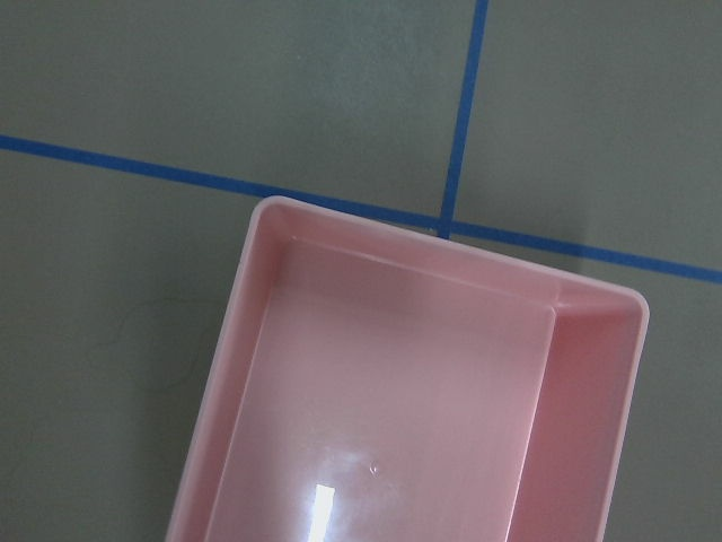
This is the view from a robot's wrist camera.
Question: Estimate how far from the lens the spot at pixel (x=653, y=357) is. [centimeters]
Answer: ~42.1 cm

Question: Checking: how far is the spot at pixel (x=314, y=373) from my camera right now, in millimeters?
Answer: ~398 mm

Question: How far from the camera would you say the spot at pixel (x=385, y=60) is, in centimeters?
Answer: ~42.0 cm

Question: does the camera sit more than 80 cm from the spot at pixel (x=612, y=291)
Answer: No

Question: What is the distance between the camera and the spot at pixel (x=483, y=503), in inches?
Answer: ~15.7 in

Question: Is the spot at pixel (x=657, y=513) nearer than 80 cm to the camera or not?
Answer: Yes

